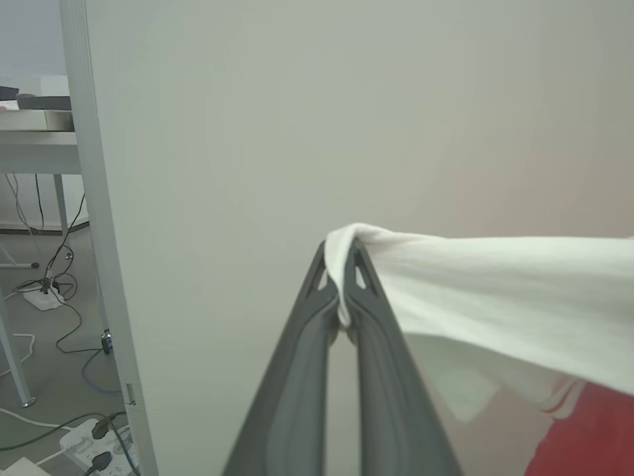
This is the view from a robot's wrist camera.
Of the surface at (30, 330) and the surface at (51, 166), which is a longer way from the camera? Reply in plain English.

That's the surface at (30, 330).

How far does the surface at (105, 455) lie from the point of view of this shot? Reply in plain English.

Approximately 68.0 cm.

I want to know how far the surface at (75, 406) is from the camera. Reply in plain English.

Maybe 83.8 cm.

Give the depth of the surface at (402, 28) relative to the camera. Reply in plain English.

Around 24.7 cm.

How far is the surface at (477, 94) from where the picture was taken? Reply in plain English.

Approximately 25.6 cm.

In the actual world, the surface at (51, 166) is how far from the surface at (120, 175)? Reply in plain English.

About 20.9 cm, straight-line.

